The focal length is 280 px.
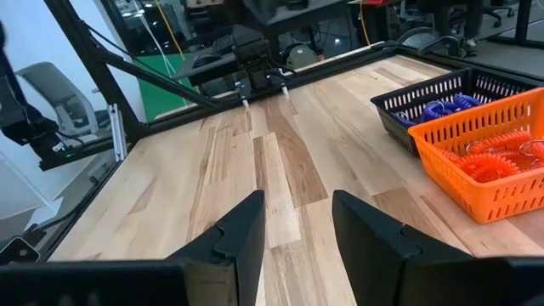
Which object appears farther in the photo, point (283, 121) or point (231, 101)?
point (231, 101)

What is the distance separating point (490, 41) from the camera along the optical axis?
2.937 metres

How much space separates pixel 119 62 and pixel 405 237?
754 mm

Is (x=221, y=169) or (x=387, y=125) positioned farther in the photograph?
(x=221, y=169)

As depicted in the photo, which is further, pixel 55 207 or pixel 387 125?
pixel 55 207

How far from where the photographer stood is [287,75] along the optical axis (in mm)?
762

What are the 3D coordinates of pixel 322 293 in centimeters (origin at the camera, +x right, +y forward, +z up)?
(3.9, 23.2, -11.7)

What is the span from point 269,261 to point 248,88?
20.99 inches

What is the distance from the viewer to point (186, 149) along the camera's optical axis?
588 mm

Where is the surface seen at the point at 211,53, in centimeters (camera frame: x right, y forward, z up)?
(-28.1, 118.0, 43.4)

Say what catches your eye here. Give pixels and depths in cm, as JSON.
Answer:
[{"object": "orange spring keychains", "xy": [493, 161], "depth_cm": 25.9}]

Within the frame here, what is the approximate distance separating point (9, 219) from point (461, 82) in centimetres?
365.8

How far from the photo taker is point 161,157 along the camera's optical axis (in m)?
0.588

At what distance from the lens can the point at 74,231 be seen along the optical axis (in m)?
0.438

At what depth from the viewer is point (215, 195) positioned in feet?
1.330

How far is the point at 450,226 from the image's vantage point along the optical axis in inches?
9.86

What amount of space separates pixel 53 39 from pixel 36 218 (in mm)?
1766

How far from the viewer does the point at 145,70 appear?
681 mm
